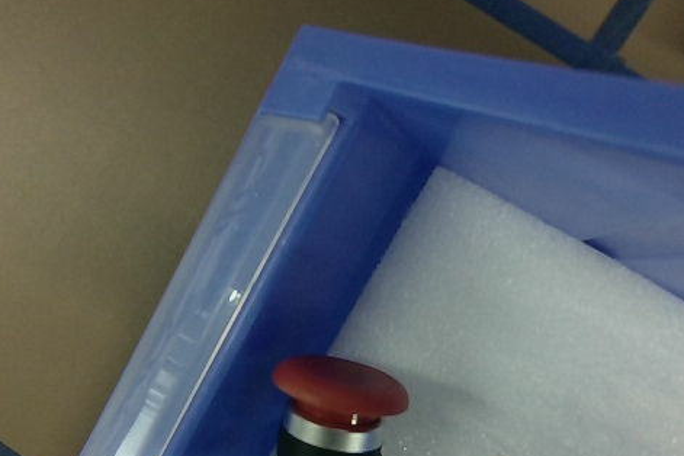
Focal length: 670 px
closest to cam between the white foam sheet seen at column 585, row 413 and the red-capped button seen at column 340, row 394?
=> The red-capped button
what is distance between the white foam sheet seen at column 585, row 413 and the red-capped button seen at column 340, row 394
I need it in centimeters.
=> About 8.4 cm
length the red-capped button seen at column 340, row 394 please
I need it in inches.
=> About 1.4 in
